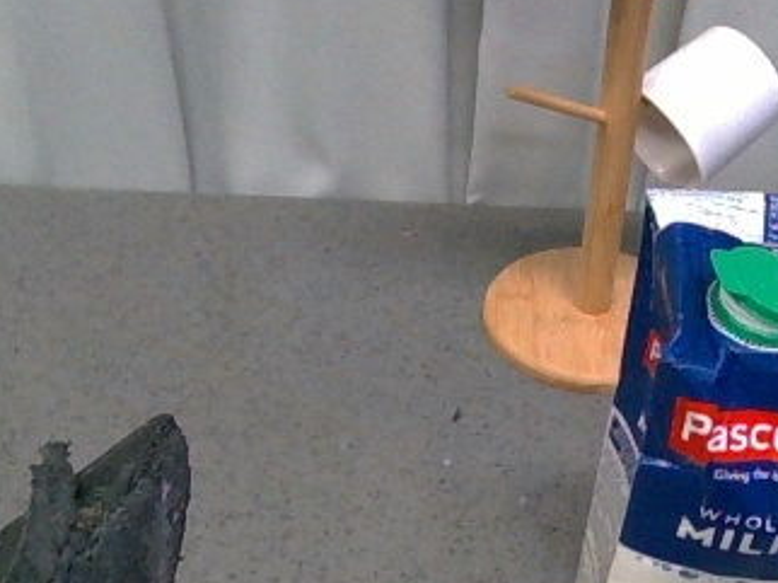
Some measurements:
1. What is the depth value of the cup seen at (x=713, y=97)?
about 504 millimeters
2. Checking alignment with the cup seen at (x=713, y=97): does the arm go left or right?
right
